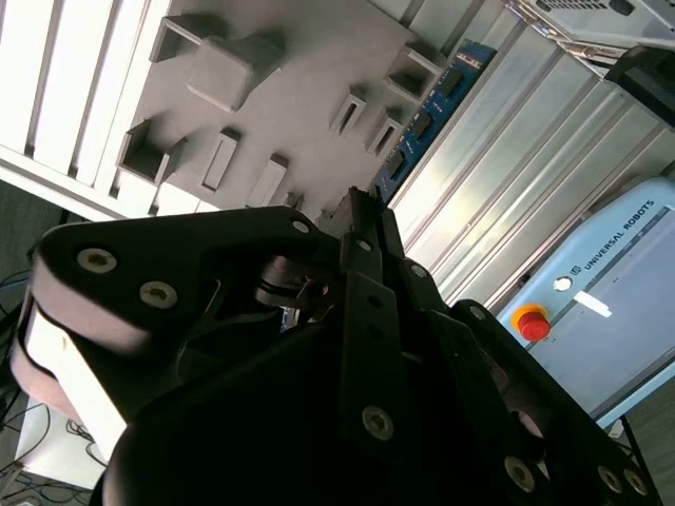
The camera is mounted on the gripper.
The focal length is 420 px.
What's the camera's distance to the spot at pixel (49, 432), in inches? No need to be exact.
Approximately 68 in
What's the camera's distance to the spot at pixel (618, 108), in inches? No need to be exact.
Approximately 14 in
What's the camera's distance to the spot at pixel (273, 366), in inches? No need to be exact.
Approximately 3 in
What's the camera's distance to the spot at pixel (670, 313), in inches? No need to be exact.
Approximately 17 in
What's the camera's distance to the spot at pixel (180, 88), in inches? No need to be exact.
Approximately 14 in
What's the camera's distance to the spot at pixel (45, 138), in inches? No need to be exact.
Approximately 15 in
